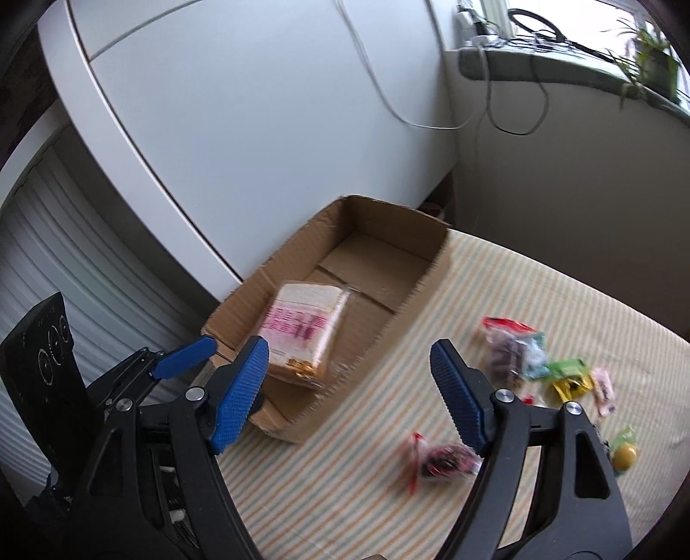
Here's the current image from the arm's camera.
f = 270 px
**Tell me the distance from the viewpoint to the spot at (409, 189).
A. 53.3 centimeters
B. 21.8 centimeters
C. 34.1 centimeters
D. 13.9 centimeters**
A.

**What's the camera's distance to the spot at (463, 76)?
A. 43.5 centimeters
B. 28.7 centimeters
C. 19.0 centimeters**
A.

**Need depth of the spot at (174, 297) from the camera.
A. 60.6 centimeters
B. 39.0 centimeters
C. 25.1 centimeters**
B.

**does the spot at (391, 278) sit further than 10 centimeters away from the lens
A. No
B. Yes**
B.

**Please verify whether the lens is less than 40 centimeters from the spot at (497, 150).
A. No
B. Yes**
A.

